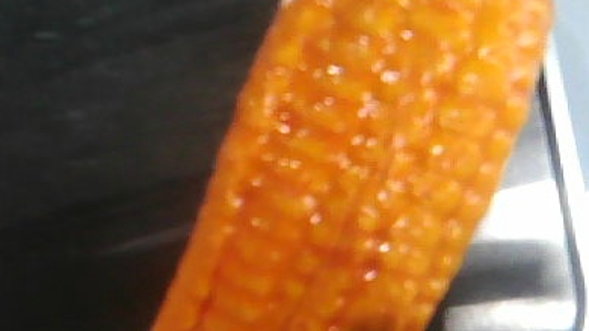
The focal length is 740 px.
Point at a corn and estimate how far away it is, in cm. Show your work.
Position in the image: (382, 105)
Edges: (208, 189), (446, 287)
Span in the image = √((446 − 208)² + (287 − 189)²) = 257 px
Physical span ≈ 3.6 cm
Distance = focal length × physical span ÷ span in the image = 740 × 3.6 ÷ 257 = 10.4 cm
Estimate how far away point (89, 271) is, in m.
0.15
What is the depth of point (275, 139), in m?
0.10
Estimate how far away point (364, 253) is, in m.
0.10
